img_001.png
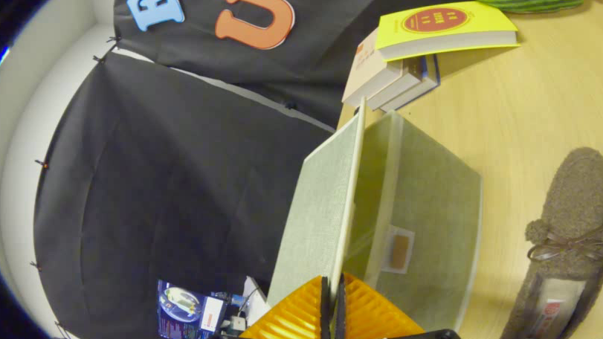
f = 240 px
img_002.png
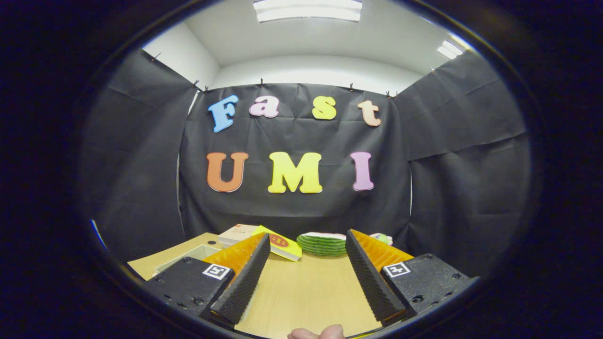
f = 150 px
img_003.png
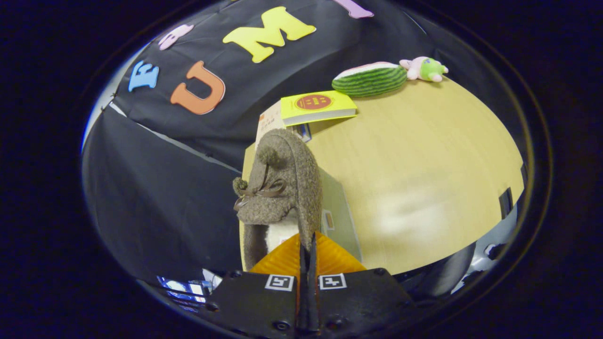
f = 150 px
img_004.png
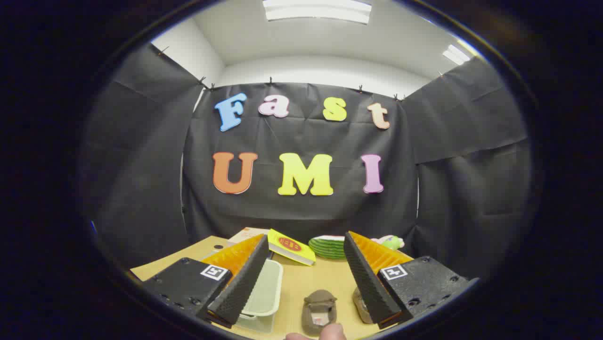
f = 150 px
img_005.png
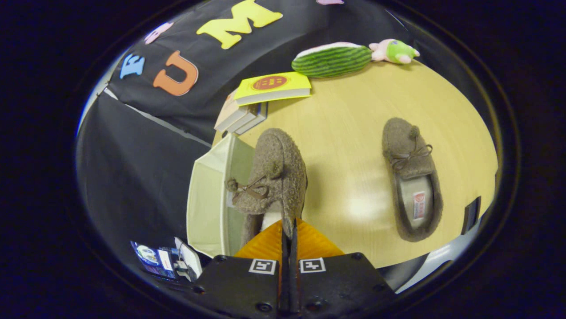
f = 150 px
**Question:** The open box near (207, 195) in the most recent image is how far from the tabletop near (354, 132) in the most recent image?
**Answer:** I'd say 17.0 in.

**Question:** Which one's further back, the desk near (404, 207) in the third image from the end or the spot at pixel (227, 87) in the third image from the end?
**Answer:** The spot at pixel (227, 87) in the third image from the end, it's more distant.

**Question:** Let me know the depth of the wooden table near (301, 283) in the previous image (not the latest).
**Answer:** The wooden table near (301, 283) in the previous image (not the latest) sits about 17.6 in away.

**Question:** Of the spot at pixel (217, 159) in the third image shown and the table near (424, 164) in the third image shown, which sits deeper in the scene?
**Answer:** I think the spot at pixel (217, 159) in the third image shown.

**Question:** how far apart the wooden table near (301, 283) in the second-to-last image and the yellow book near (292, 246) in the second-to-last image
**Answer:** Best guess: 8.9 in.

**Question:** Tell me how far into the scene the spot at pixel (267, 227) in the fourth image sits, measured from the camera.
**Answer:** The spot at pixel (267, 227) in the fourth image sits about 37.5 in away.

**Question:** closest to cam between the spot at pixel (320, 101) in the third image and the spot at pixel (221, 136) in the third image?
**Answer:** I'd say the spot at pixel (320, 101) in the third image.

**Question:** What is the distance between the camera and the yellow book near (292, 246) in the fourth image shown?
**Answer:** Depth: 25.6 in.

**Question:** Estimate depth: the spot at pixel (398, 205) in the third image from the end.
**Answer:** Roughly 12.7 in.

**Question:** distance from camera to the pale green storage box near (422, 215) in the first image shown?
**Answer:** The depth is 7.7 in.

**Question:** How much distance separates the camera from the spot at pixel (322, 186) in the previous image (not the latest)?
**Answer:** About 40.9 in.

